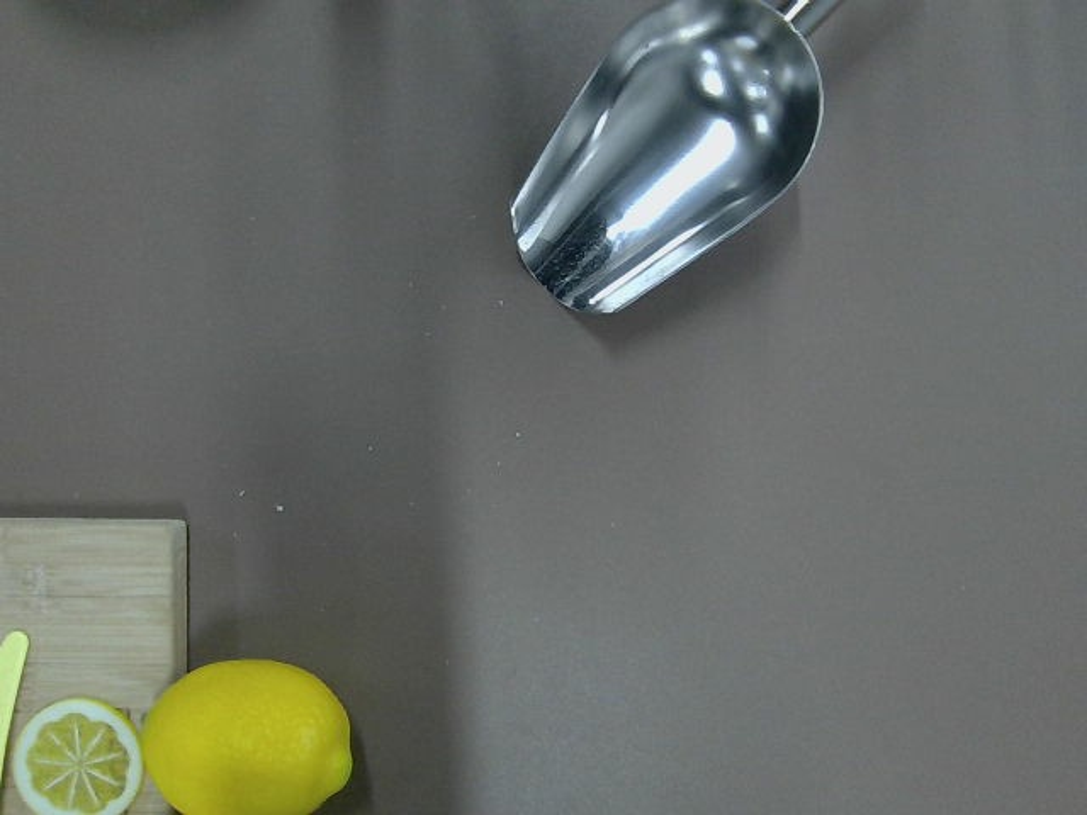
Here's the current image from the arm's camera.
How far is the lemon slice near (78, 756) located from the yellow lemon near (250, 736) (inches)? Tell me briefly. ~4.0 inches
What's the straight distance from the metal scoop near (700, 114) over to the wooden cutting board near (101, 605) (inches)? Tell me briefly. Best guess: 13.8 inches.
